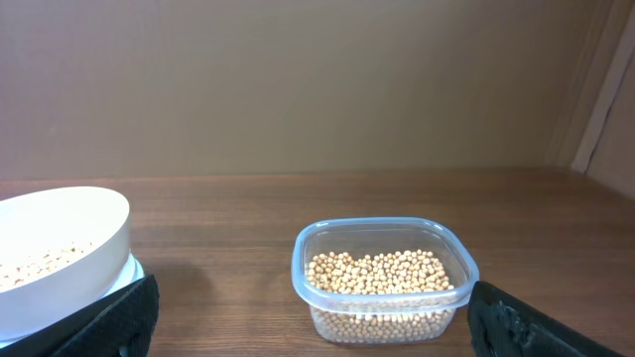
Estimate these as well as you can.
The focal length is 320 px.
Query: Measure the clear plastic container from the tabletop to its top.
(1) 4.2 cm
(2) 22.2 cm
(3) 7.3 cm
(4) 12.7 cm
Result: (3)
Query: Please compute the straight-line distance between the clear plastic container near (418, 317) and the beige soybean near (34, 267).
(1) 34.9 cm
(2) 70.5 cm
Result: (1)
